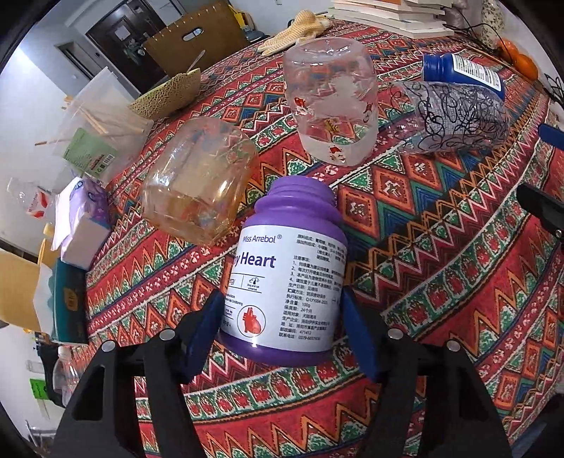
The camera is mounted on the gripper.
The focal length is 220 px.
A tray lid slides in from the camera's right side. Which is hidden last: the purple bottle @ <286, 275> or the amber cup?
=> The amber cup
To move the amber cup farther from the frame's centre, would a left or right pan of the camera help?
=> Right
